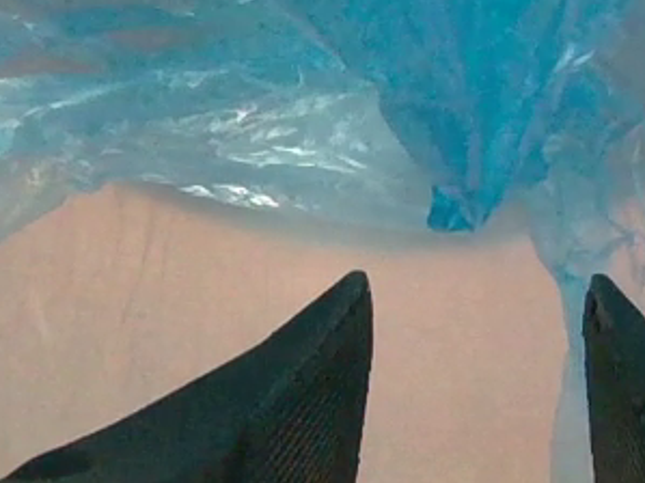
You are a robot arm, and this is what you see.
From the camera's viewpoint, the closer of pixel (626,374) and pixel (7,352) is pixel (626,374).
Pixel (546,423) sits 240 mm from the camera.
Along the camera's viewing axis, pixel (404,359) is 237 mm out.
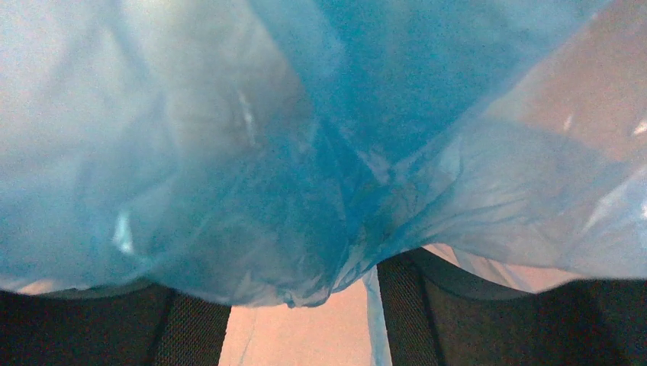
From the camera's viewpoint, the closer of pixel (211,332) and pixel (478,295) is pixel (478,295).
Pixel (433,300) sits 70 mm from the camera.
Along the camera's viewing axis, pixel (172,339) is 77 mm out.
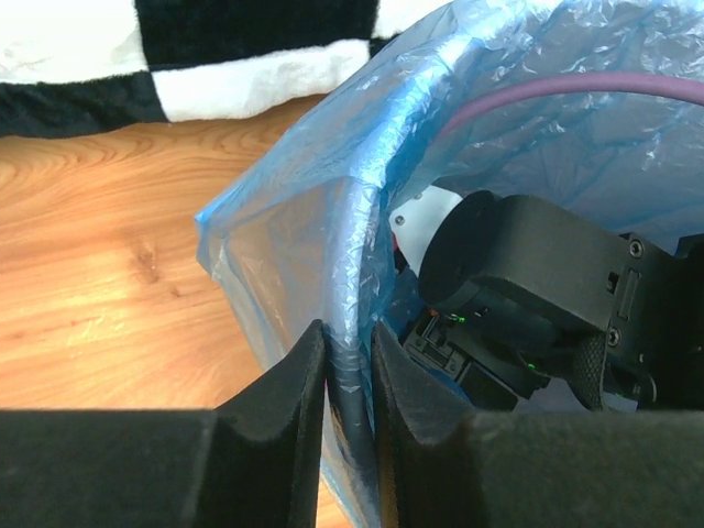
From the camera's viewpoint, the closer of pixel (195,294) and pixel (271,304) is pixel (271,304).
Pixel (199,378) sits 372 mm from the camera.
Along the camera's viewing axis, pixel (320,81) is 343 mm out.
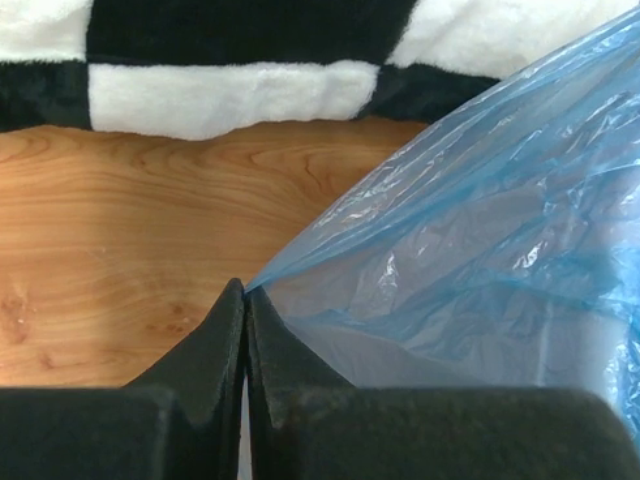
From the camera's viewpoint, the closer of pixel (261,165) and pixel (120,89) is pixel (120,89).
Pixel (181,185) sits 345 mm from the camera.
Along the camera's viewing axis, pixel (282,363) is 91 mm out.
